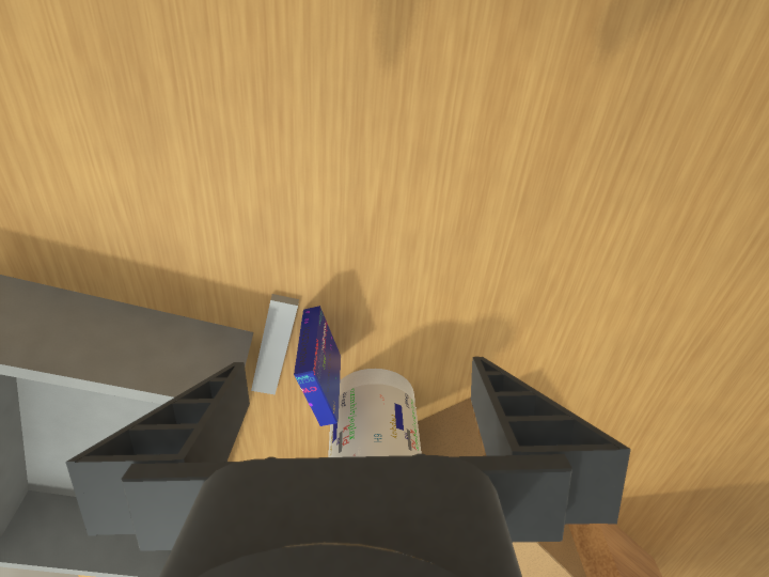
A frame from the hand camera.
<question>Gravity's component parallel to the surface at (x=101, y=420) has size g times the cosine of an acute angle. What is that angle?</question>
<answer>around 90°</answer>
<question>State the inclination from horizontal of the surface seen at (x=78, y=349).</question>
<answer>around 90°</answer>
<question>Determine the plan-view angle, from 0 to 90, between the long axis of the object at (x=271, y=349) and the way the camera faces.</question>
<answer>around 20°</answer>
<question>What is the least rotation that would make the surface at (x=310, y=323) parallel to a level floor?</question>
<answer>around 90°</answer>
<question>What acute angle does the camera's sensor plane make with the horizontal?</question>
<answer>around 36°</answer>
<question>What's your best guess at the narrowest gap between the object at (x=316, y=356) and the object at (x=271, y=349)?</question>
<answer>around 0.4 centimeters</answer>
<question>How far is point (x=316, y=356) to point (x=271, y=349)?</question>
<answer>around 6.0 centimeters</answer>
